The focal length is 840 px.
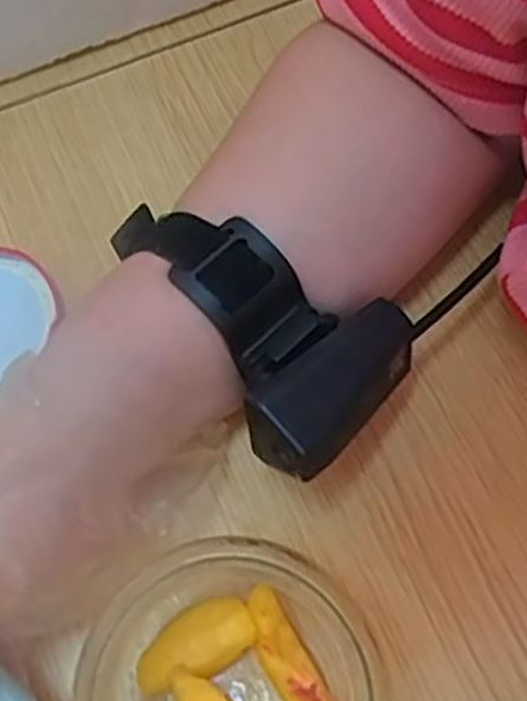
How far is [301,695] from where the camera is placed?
0.294 meters

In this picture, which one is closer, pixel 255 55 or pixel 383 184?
pixel 383 184

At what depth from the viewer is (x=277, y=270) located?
29.9 cm

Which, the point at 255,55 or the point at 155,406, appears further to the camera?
the point at 255,55

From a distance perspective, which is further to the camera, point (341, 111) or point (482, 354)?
point (482, 354)

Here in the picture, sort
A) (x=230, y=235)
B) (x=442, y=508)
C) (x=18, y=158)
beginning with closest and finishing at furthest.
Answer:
(x=230, y=235) < (x=442, y=508) < (x=18, y=158)

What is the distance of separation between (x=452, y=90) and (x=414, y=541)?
173 millimetres

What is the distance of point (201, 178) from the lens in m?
0.327

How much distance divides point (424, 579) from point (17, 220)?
0.236 meters

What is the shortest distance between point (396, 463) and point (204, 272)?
0.114 m

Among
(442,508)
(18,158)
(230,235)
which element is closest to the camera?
(230,235)

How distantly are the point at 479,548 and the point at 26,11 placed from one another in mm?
310

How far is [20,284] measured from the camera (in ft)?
1.221

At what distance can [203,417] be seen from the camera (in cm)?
30.4

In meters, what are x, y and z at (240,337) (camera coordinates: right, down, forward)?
(-0.008, -0.005, 0.304)

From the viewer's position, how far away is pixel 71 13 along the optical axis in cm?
39.5

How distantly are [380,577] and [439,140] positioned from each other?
0.168 m

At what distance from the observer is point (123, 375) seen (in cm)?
27.8

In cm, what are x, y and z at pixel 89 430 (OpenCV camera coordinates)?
(-5.6, 2.6, 26.9)

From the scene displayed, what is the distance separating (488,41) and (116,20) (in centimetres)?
20.4

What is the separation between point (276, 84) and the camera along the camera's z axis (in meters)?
0.340

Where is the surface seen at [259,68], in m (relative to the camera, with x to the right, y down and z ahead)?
(-0.002, -0.143, 0.418)

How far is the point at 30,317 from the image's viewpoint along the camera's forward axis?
0.370 metres
